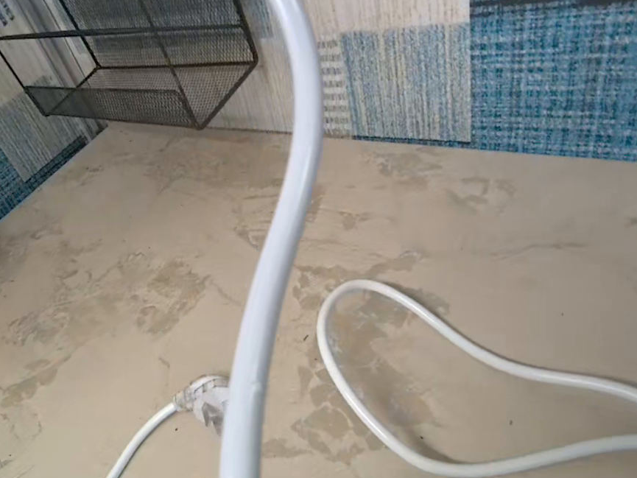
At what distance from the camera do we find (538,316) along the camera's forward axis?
36.8 cm

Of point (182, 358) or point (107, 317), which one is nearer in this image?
point (182, 358)

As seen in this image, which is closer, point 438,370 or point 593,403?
point 593,403

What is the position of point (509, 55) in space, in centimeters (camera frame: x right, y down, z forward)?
(15.9, -14.6, 47.7)

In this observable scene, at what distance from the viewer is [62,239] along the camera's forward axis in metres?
0.595

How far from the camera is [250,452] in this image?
0.286 ft

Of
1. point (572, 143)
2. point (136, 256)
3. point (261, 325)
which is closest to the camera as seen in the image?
point (261, 325)

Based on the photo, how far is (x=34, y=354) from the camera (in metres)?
0.453

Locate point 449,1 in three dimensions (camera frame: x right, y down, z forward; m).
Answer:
(0.108, -0.191, 0.474)

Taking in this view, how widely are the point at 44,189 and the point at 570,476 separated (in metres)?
0.722

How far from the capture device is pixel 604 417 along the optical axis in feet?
1.018

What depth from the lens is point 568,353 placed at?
34.4cm

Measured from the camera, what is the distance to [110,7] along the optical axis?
66.4 cm

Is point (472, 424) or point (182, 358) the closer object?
point (472, 424)

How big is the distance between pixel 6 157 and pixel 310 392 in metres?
0.670

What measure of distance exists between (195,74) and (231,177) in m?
0.155

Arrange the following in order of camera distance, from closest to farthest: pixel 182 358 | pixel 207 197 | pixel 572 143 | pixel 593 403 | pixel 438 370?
1. pixel 593 403
2. pixel 438 370
3. pixel 182 358
4. pixel 572 143
5. pixel 207 197

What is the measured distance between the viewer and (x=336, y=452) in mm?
323

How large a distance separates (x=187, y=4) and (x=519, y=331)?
49.8 cm

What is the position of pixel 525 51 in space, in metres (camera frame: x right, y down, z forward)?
(0.169, -0.145, 0.468)

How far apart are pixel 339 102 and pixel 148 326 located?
321 mm

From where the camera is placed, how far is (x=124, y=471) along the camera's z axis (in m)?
0.342

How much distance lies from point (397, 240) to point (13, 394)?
0.379m
